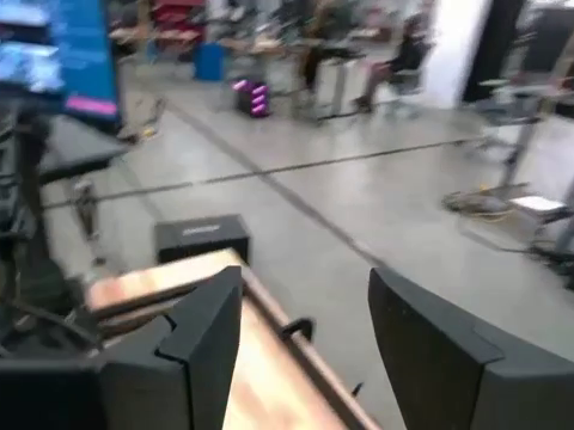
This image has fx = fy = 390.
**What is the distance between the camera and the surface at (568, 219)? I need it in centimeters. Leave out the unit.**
312

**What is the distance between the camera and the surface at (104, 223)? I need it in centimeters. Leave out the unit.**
262

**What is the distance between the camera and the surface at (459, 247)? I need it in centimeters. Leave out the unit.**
289

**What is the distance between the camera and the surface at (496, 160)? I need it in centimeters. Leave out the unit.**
468

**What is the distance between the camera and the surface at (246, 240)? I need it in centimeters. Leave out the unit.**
226

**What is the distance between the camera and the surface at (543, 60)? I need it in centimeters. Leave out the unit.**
297

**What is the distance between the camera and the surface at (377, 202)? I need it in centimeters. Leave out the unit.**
339

